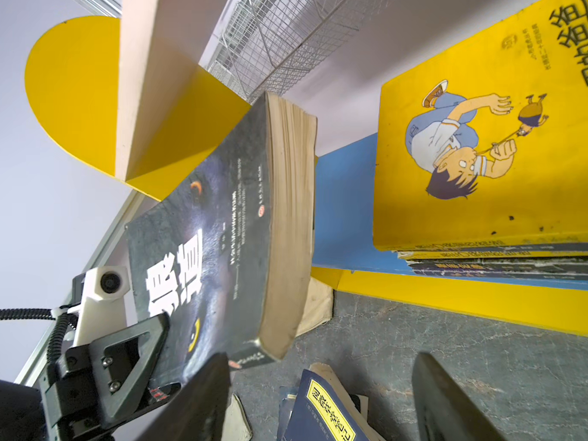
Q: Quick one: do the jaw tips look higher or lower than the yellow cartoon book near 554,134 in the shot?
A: The jaw tips are lower in the shot.
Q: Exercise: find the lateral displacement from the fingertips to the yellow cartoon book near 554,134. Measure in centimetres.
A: Probably 12.7 centimetres to the right.
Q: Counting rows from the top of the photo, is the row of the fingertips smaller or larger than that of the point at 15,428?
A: The row number is smaller for the fingertips.
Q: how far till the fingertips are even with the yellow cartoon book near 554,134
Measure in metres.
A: It's 0.090 metres.
